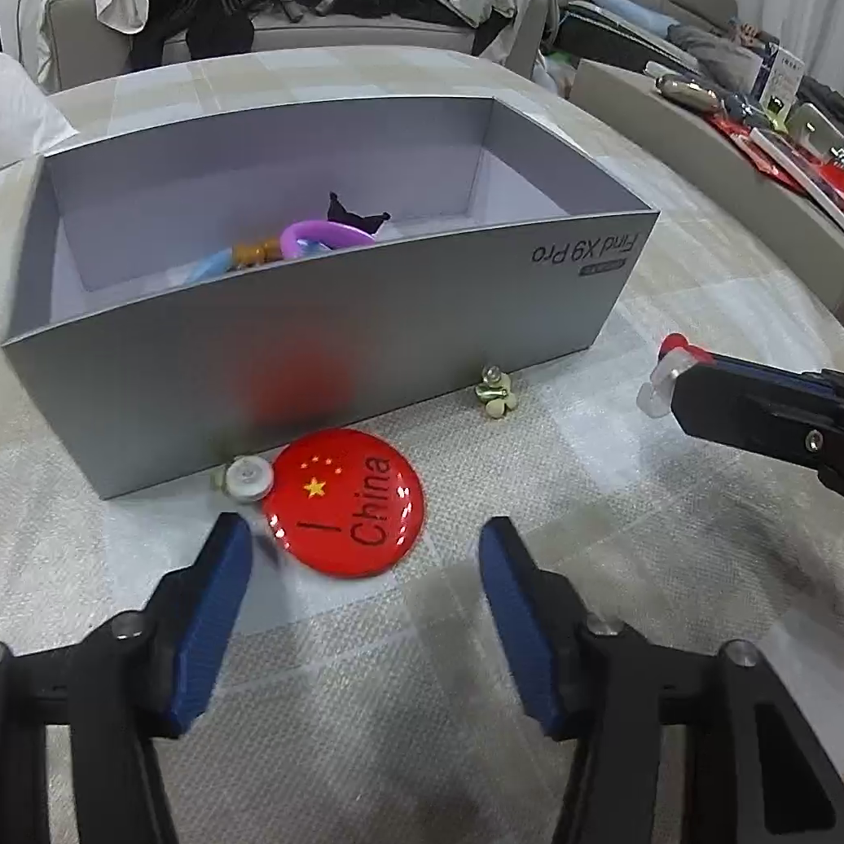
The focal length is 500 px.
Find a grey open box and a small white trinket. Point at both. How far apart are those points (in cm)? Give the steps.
Grey open box: pixel (330, 338), depth ≈ 11.7 cm
Small white trinket: pixel (247, 479), depth ≈ 12.6 cm
Offset in the image plane ≈ 4.1 cm
Depth offset = 12.6 - 11.7 = 0.9 cm
Distance = √(offset in the image plane² + depth offset²) = √(4.1² + 0.9²) = 4.2 cm
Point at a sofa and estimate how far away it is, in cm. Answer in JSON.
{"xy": [321, 34], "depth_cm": 94.9}
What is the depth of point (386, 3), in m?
1.045
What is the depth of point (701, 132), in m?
0.305
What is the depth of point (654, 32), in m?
1.318
